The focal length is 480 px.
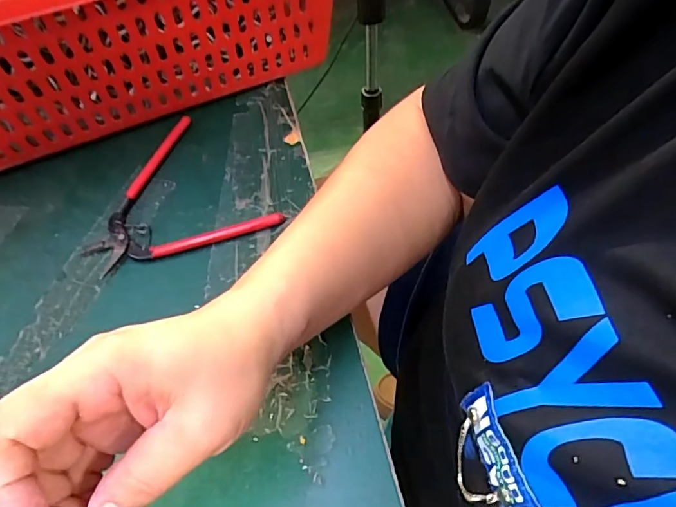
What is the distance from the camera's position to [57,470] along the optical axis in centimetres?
19.5

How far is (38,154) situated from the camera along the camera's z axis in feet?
1.334

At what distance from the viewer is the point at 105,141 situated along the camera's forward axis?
43.0cm

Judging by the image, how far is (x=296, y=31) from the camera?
42.8 centimetres

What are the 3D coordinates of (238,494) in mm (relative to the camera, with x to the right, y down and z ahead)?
(-55, 132, 262)

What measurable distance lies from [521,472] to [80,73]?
0.391m

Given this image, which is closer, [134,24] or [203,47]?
[134,24]

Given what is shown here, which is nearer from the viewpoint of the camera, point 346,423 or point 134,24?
point 346,423

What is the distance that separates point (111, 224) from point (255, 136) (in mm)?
141

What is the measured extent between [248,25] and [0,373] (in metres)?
0.317

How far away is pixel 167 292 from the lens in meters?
0.341

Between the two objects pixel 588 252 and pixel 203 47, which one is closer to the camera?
pixel 588 252

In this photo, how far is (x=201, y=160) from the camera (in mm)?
418

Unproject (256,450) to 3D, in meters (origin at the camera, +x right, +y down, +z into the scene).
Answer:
(-0.047, 0.114, 0.275)

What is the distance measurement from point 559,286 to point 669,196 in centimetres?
4.7

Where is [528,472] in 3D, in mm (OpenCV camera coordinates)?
(73, 84, 182)

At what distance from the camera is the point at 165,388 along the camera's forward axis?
180 millimetres

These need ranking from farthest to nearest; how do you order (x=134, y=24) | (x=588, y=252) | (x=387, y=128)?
(x=134, y=24)
(x=387, y=128)
(x=588, y=252)

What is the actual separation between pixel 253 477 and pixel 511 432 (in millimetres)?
149

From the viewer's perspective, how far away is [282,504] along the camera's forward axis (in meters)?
0.258

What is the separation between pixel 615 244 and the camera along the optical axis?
170mm

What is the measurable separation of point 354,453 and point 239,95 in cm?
33.4

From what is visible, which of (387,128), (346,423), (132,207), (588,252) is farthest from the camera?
(132,207)
